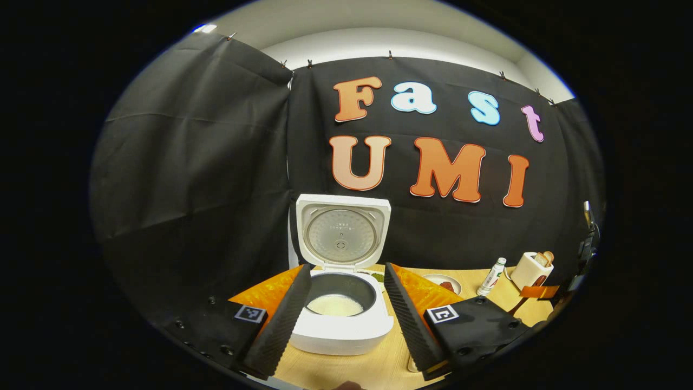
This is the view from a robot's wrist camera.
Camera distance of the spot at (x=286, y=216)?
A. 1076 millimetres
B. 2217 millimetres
A.
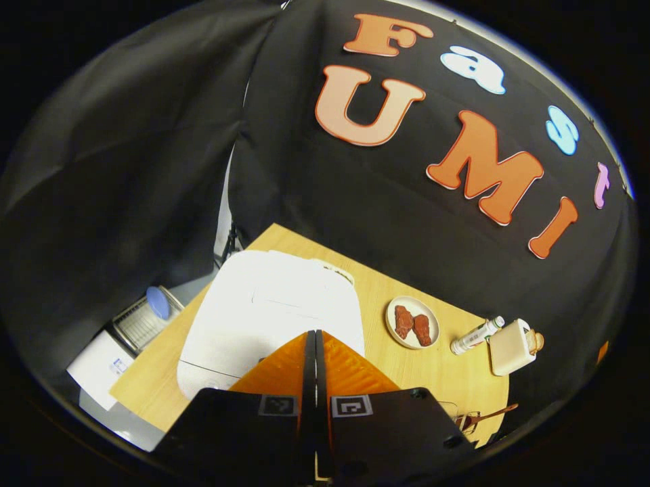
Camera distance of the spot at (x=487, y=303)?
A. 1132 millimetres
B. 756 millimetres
B.
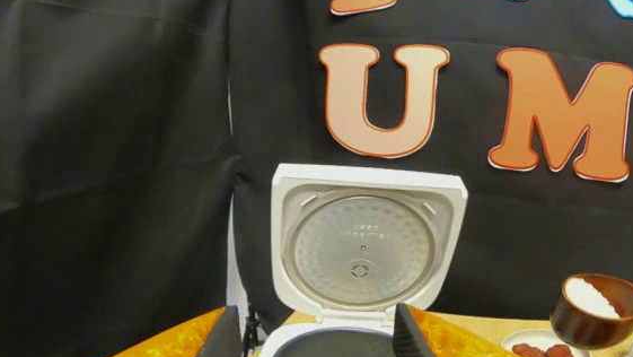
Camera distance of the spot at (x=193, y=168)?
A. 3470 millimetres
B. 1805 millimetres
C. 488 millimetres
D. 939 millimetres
D.
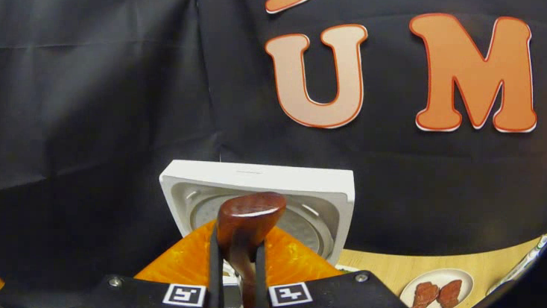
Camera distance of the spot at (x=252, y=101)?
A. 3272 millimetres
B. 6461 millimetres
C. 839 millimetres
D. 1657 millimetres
C.
